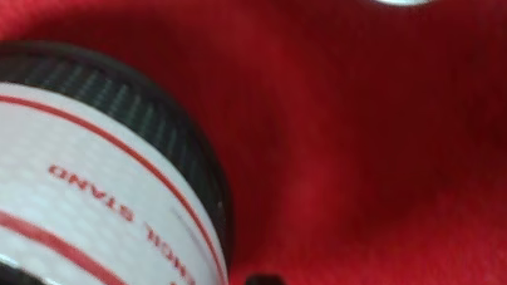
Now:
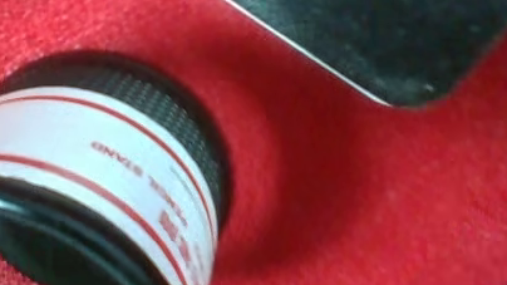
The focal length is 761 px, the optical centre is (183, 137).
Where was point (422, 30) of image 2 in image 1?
out of view
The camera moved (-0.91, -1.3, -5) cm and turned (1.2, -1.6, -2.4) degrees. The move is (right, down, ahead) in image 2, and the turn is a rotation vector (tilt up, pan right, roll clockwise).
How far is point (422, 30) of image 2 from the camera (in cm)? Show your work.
Match in image 1: out of view, so can't triangulate
Estimated depth ≈ 17.5 cm
